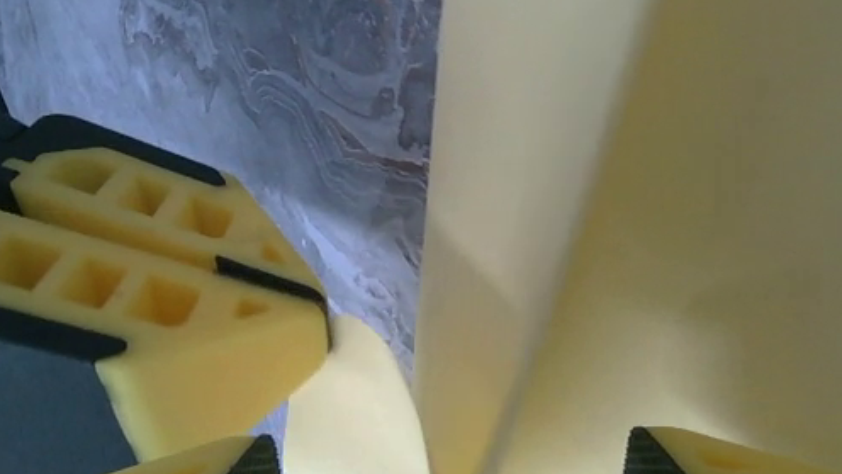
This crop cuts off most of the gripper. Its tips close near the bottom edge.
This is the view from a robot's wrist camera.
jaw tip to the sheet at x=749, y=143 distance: 2.4 inches
